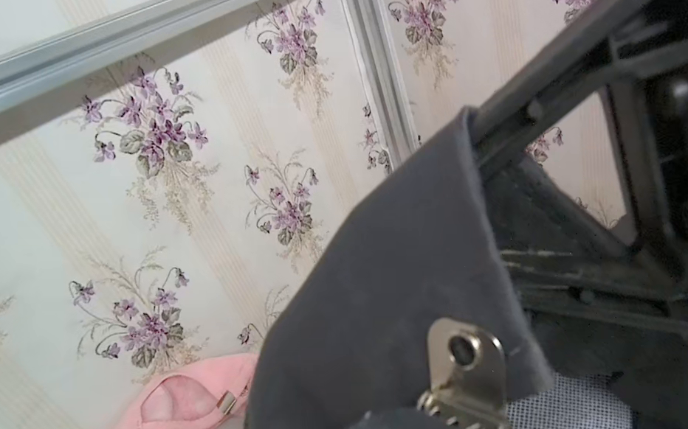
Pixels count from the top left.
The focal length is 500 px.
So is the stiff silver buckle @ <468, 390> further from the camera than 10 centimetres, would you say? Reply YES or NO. NO
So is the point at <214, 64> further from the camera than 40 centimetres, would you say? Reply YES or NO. YES
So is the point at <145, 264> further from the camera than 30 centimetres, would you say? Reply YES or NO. YES
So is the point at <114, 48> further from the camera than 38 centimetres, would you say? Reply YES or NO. YES
